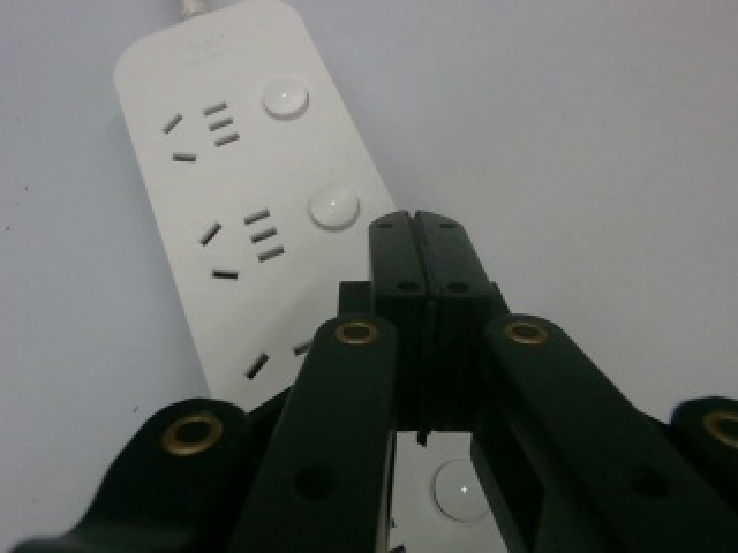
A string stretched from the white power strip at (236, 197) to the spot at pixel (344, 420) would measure 0.108 meters.
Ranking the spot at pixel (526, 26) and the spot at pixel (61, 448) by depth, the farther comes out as the spot at pixel (526, 26).
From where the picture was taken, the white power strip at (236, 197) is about 0.153 meters away.
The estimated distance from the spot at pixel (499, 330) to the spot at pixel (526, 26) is 0.181 meters.
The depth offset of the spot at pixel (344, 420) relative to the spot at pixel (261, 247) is -0.087 meters.
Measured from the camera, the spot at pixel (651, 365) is 0.160 meters away.
